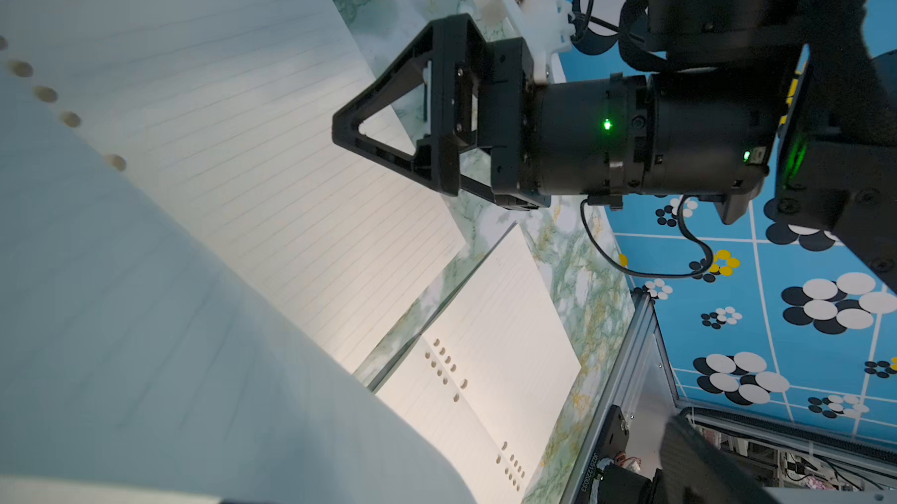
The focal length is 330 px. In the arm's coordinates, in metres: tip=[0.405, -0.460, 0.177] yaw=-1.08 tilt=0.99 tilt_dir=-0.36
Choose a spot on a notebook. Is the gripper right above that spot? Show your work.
Notebook: pixel (200, 68)
Spot straight below the gripper: (297, 361)
Error right in the picture ≈ -0.055 m
Error up in the picture ≈ 0.142 m
Picture right, in the arm's axes = (cos(yaw), sin(yaw)) = (cos(-1.08), sin(-1.08)) = (0.471, -0.882)
Picture up, in the arm's axes = (-sin(yaw), cos(yaw)) = (0.882, 0.471)
Move = error right * picture right + error up * picture up = -0.055 * (0.471, -0.882) + 0.142 * (0.882, 0.471) = (0.099, 0.115) m
New position = tip + move = (0.405, -0.460) + (0.099, 0.115) = (0.504, -0.345) m
Distance to move = sqrt(0.099^2 + 0.115^2) = 0.152 m
Lined up (within 0.02 m)? 0.152 >= 0.02, so no
